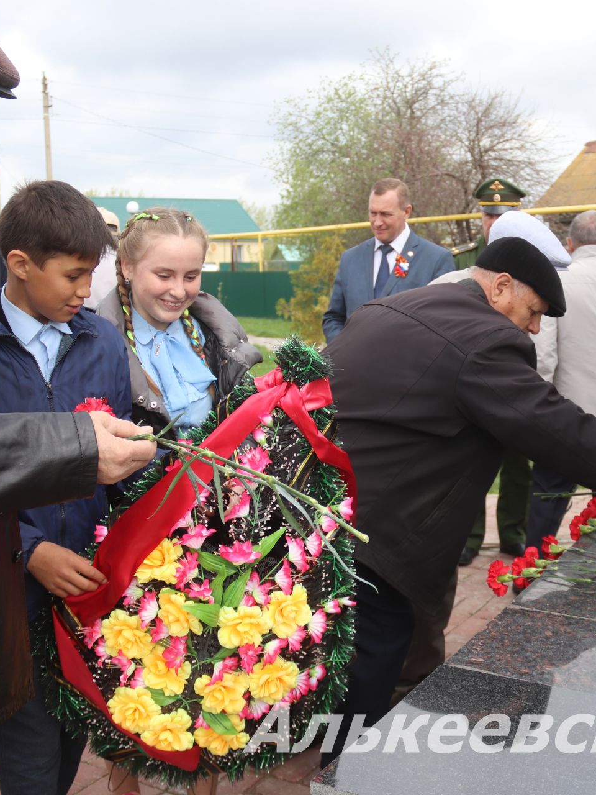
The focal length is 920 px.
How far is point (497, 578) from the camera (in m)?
3.051
